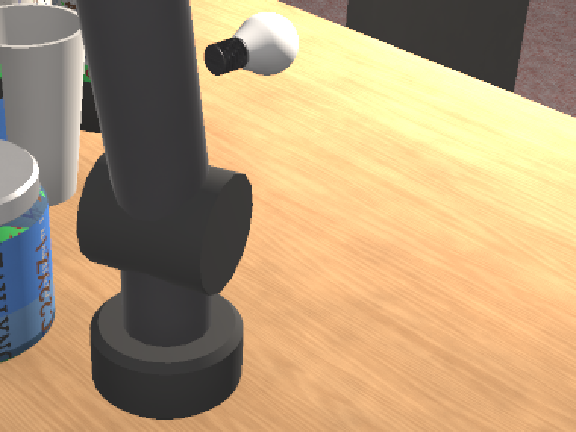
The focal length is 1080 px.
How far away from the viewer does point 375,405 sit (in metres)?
0.542

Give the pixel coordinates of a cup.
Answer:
(43, 90)

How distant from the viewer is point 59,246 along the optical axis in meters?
0.650

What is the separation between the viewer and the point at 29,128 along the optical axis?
65.1 centimetres

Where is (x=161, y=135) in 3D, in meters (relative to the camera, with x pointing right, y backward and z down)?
(-0.052, -0.444, -0.033)

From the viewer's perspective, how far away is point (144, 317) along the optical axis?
50.9 centimetres

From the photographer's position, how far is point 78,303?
601mm

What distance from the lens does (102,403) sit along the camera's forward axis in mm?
531

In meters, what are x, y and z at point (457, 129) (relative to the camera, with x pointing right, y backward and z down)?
(0.127, -0.817, -0.065)

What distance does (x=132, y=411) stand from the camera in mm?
519

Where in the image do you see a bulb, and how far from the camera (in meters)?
[255,47], 0.849 meters

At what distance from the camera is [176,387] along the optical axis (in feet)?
1.671
